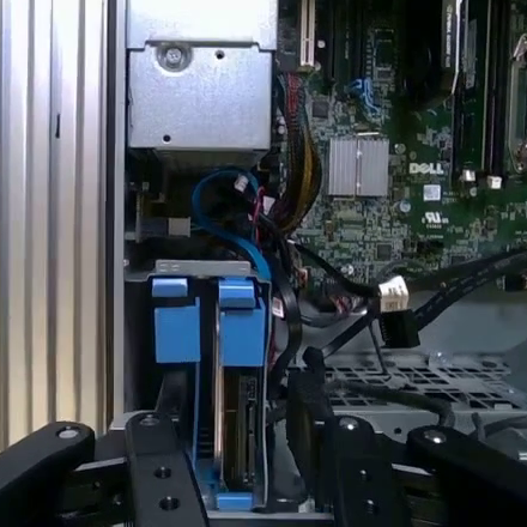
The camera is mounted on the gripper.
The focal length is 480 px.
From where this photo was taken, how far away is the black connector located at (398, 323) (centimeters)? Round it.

17

